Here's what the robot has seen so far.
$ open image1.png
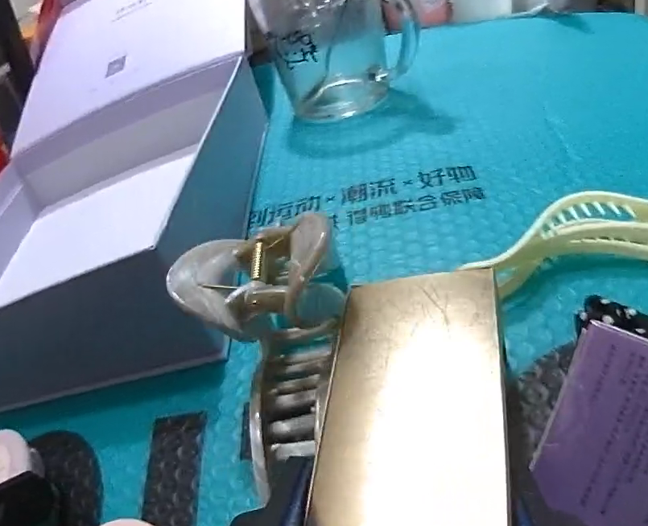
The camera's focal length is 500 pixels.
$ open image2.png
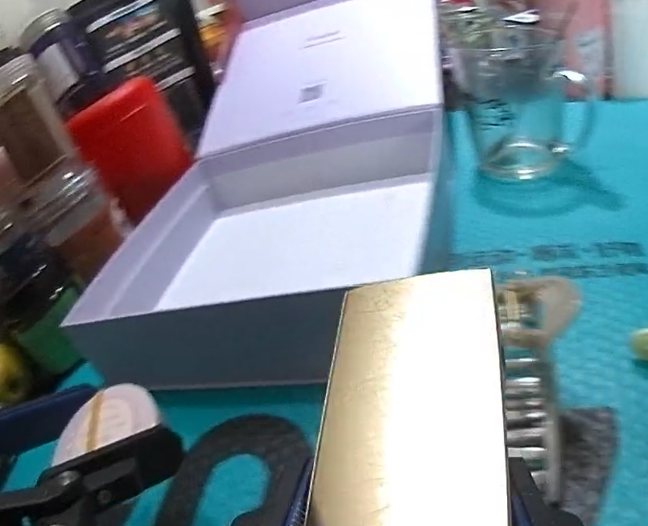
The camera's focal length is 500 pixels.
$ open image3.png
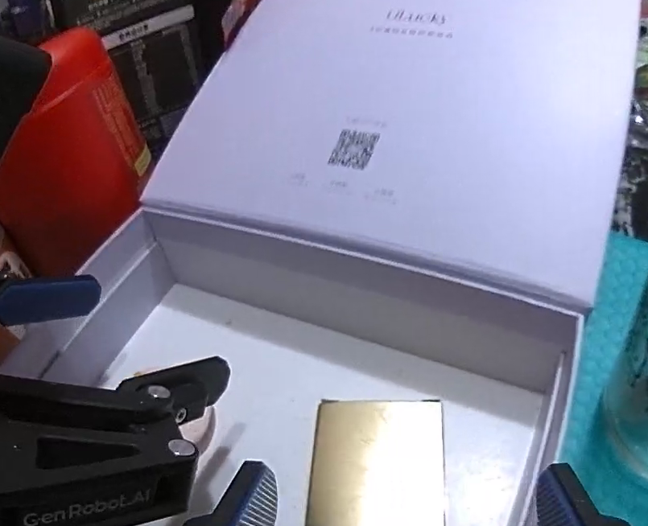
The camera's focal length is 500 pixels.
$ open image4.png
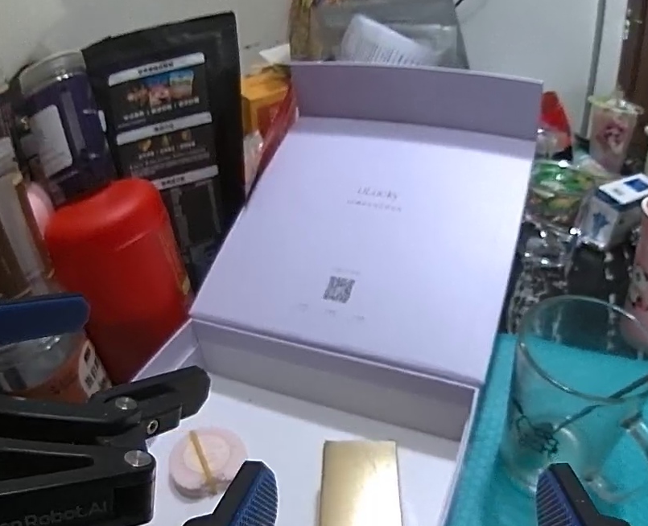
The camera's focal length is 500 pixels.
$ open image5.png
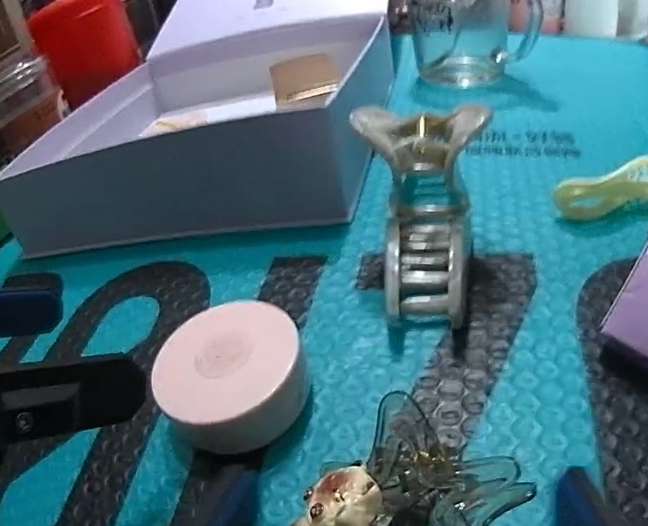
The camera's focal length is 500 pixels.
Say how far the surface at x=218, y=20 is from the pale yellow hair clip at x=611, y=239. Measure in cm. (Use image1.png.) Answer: It's about 31.6 cm.
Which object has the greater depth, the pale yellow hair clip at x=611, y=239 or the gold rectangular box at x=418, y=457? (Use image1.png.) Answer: The farther one is the pale yellow hair clip.
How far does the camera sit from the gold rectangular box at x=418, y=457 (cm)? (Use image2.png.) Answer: It's roughly 10.0 cm from the lens.
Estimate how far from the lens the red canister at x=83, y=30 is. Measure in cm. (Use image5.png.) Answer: Its depth is about 37.5 cm.
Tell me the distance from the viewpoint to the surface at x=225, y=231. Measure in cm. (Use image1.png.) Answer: It's about 22.3 cm away.
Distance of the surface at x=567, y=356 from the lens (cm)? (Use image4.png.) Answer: Depth: 27.8 cm.
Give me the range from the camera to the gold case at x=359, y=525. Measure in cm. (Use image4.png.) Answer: The camera is 22.9 cm from the gold case at x=359, y=525.
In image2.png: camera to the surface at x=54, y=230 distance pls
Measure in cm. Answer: 36.0 cm or so.
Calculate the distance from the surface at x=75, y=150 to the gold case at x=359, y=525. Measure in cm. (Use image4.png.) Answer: Best guess: 33.2 cm.
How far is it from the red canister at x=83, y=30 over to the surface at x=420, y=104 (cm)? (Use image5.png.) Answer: I'd say 30.4 cm.
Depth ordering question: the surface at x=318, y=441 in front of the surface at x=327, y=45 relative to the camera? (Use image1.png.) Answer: yes
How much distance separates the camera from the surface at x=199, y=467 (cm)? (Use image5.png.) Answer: The camera is 14.1 cm from the surface at x=199, y=467.
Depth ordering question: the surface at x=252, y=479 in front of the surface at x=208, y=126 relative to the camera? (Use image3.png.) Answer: yes
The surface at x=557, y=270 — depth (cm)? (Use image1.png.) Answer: Estimated at 17.5 cm.
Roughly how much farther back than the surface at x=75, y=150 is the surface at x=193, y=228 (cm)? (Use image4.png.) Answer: Just about 9.4 cm.
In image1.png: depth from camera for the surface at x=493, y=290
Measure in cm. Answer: The depth is 12.7 cm.
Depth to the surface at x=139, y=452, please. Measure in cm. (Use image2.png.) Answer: About 14.4 cm from the camera.
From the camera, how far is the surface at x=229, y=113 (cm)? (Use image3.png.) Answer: Estimated at 25.0 cm.
